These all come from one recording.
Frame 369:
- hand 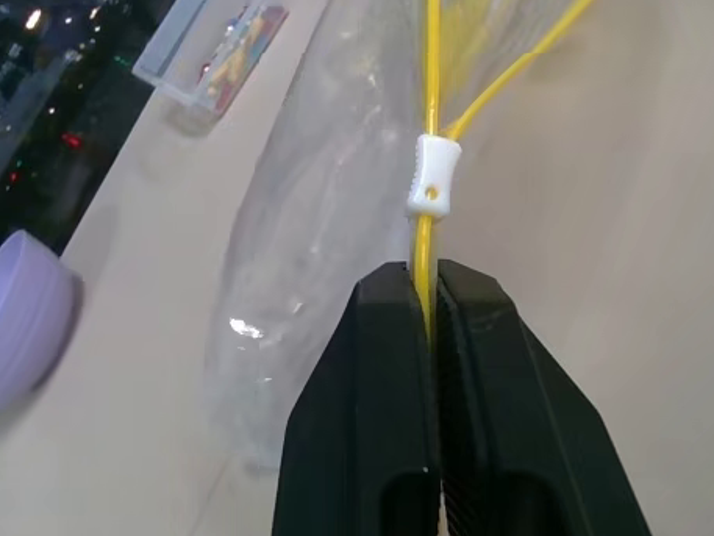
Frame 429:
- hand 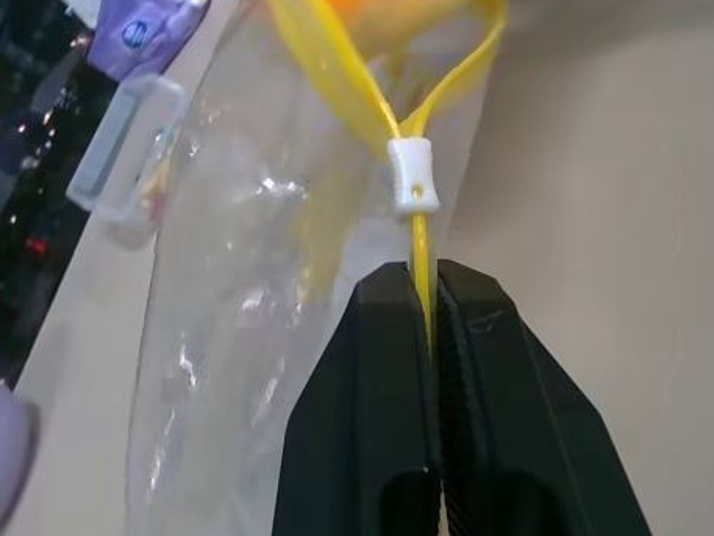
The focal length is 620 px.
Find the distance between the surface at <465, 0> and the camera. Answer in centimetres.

12.6 cm.

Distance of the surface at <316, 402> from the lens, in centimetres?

7.1 cm.

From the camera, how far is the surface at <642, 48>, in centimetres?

15.5 cm.

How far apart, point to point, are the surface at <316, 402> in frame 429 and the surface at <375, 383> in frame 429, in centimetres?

0.8 cm.

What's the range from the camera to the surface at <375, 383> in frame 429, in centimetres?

6.8 cm.

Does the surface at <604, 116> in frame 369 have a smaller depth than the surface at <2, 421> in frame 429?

Yes.

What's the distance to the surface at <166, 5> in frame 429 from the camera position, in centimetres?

52.4 cm.

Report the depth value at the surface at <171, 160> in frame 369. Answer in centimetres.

45.4 cm.

